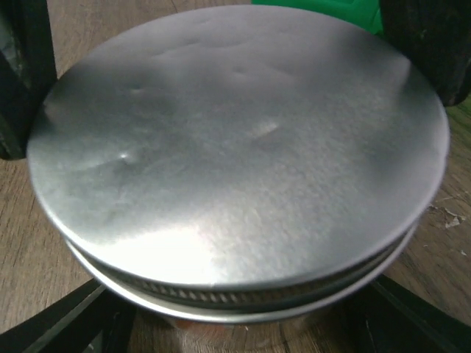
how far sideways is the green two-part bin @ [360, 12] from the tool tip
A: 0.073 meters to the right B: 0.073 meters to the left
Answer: A: 0.073 meters to the right
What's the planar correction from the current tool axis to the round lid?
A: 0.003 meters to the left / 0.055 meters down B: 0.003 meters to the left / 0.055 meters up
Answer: B: 0.003 meters to the left / 0.055 meters up
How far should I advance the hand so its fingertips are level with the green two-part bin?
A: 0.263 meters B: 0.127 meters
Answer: B: 0.127 meters
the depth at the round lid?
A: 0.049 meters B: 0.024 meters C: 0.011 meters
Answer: A: 0.049 meters
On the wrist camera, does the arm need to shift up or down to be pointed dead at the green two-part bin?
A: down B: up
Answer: B: up
